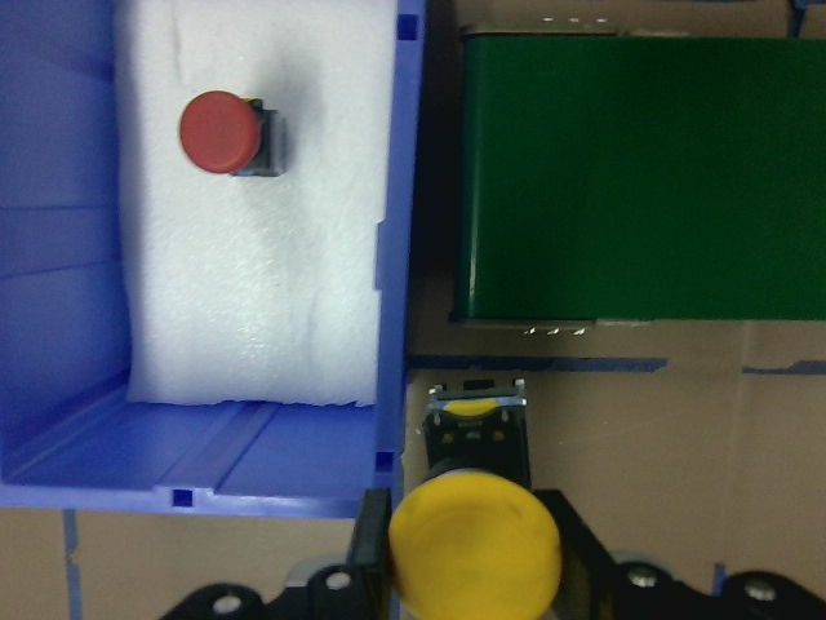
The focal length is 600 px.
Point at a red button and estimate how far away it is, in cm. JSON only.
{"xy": [220, 123], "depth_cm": 28.7}
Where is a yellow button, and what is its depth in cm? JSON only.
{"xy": [474, 541], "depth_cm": 12.9}
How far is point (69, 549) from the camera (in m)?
0.441
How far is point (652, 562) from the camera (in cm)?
11.3
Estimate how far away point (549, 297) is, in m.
0.332
